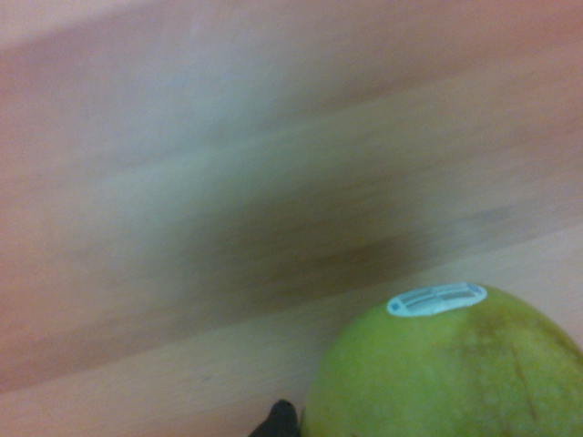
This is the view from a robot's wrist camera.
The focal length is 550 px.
how far away is the point at 274,206 from the camera in this shot
Answer: approx. 15.2 centimeters
For this image, is the point at 457,199 less than 21 centimeters away from the camera?
Answer: yep
Tell me how far it is between the point at 274,206 and the point at 209,45.
Answer: approx. 4.5 centimeters
Please report the distance between the lens and the point at 95,54.
Answer: approx. 13.7 centimeters
Distance of the point at 364,48 relative to the point at 41,210?
Answer: approx. 9.5 centimeters
How far away does the point at 47,70 sit from the point where this was shot?
Answer: approx. 13.8 centimeters
